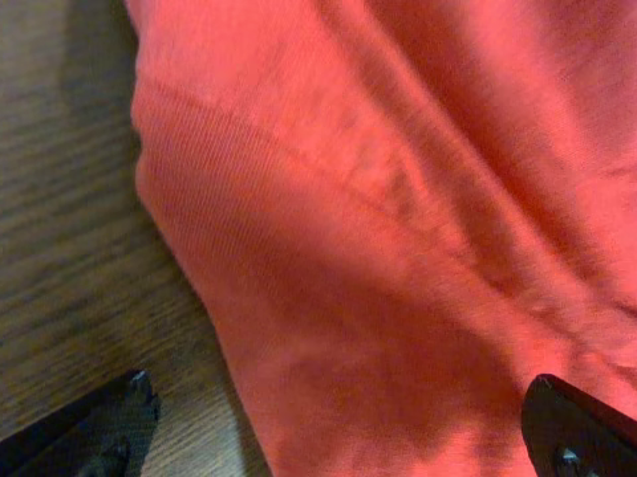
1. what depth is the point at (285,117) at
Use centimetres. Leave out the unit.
9.6
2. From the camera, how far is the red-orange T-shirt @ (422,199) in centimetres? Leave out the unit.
9.9
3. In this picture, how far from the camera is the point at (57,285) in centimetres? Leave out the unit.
9.8
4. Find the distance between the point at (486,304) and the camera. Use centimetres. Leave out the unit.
9.9
